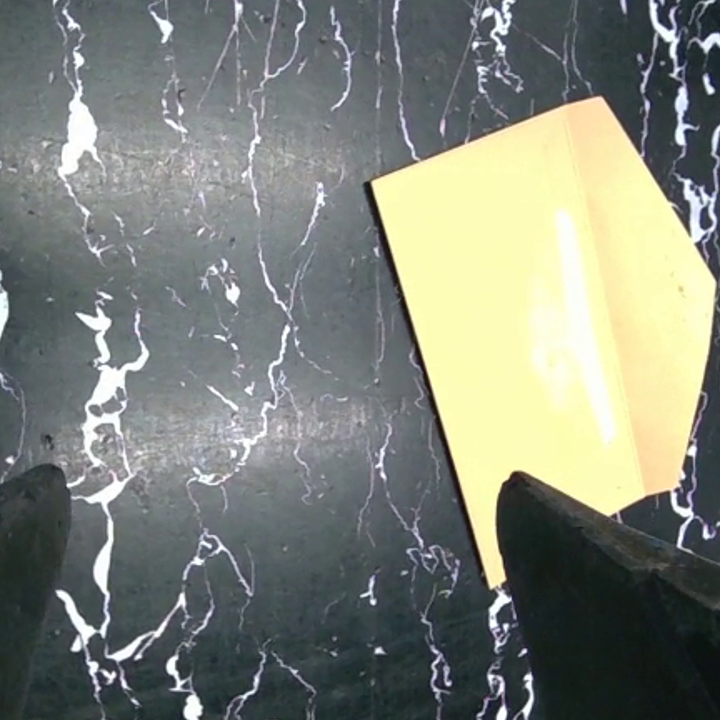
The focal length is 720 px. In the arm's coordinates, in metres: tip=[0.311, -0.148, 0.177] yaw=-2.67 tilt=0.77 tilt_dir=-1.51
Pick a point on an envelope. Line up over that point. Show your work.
Envelope: at (557, 284)
Going straight down, the gripper lands at: (143, 368)
Error right in the image ≈ 0.205 m
Error up in the image ≈ 0.034 m
Image right, in the arm's axes = (cos(yaw), sin(yaw)) = (cos(-2.67), sin(-2.67)) = (-0.891, -0.454)
Image up, in the arm's axes = (-sin(yaw), cos(yaw)) = (0.454, -0.891)
Move = error right × image right + error up × image up = 0.205 × (-0.891, -0.454) + 0.034 × (0.454, -0.891) = (-0.167, -0.123) m
Goal = tip + move = (0.311, -0.148) + (-0.167, -0.123) = (0.144, -0.271) m
Distance to move = √((-0.167)² + (-0.123)²) = 0.207 m
Lined up before the move (within 0.02 m)? 0.207 ≥ 0.02, so no
